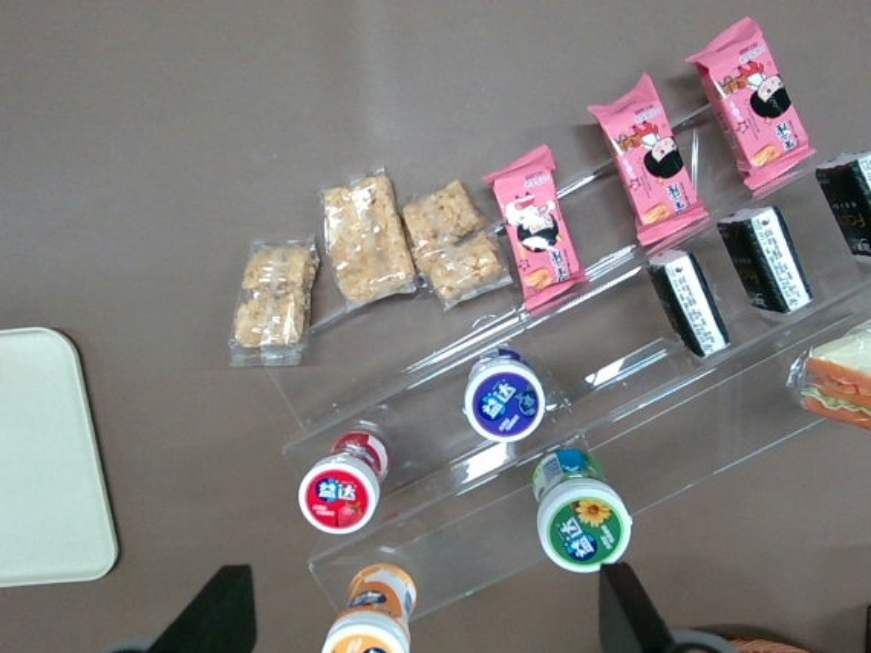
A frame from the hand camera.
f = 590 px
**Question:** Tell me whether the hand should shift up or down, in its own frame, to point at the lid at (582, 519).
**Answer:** Move the gripper down.

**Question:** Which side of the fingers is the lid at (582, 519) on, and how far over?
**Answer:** Approximately 7.6 centimeters to the right.

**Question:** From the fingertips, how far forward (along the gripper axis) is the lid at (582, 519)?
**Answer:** Still 18.7 centimeters.

